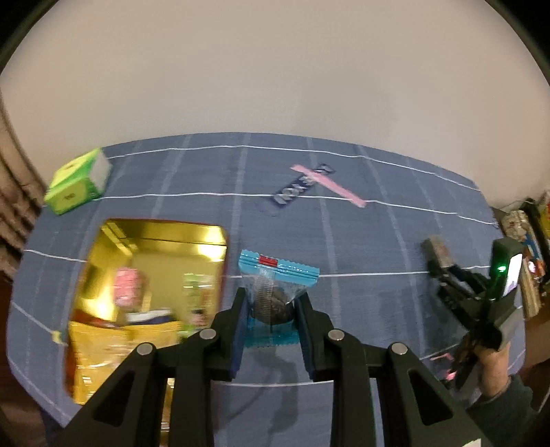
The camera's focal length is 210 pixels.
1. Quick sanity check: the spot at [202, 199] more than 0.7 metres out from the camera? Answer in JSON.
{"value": false}
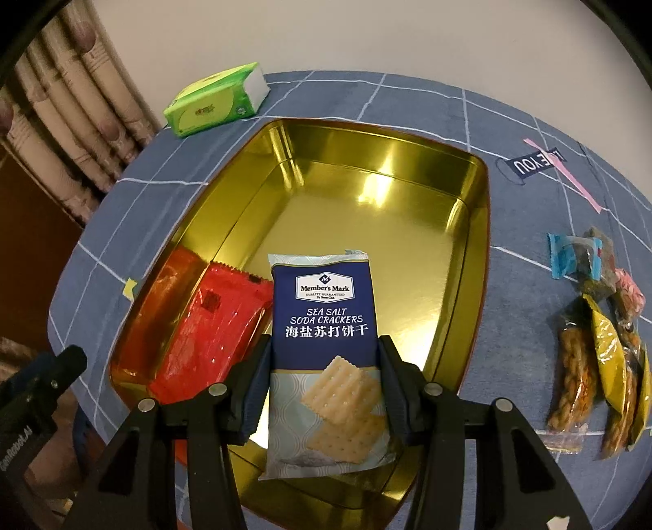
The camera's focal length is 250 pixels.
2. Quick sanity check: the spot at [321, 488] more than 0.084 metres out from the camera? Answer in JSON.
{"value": true}
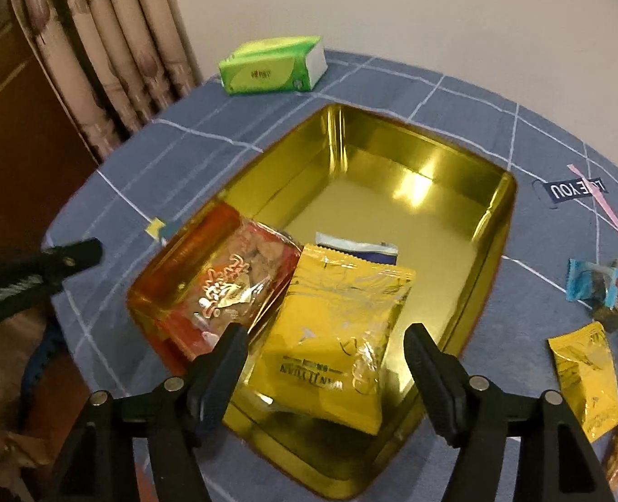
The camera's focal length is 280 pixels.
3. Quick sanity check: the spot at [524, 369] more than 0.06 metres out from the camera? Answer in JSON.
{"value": true}
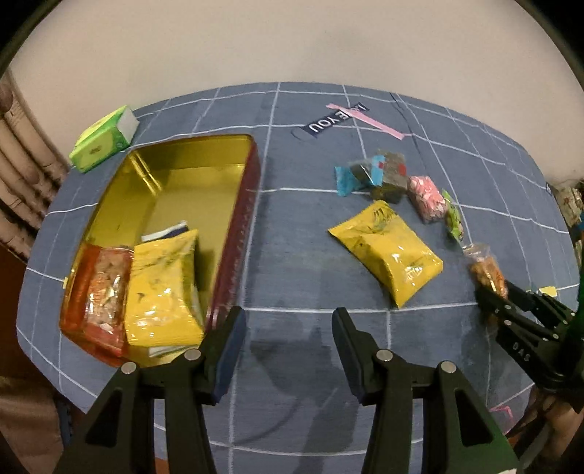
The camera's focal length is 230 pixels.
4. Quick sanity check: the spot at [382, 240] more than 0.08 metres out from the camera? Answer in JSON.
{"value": true}
